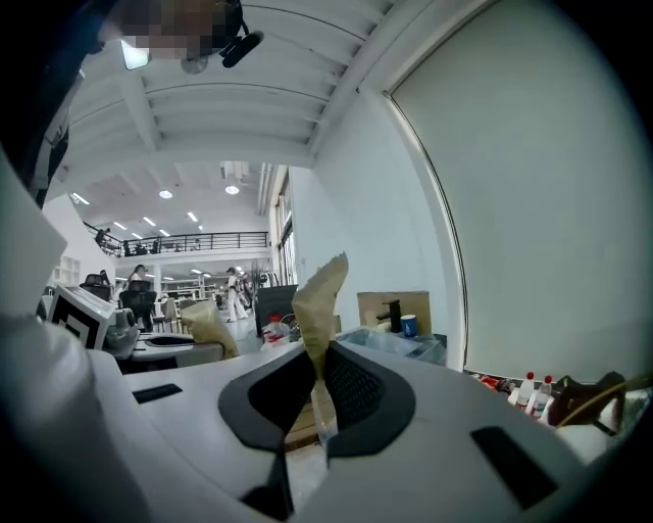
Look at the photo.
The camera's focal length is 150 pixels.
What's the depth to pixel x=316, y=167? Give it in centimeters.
The estimated depth of pixel x=316, y=167 from the camera is 180.9 cm.

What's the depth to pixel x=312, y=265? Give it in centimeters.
The estimated depth of pixel x=312, y=265 from the camera is 214.5 cm.

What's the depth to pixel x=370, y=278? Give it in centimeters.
The estimated depth of pixel x=370, y=278 from the camera is 107.9 cm.

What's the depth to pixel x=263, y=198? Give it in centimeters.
The estimated depth of pixel x=263, y=198 from the camera is 611.7 cm.

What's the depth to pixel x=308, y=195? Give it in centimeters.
The estimated depth of pixel x=308, y=195 from the camera is 215.0 cm.

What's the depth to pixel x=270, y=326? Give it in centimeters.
The estimated depth of pixel x=270, y=326 from the camera is 144.2 cm.

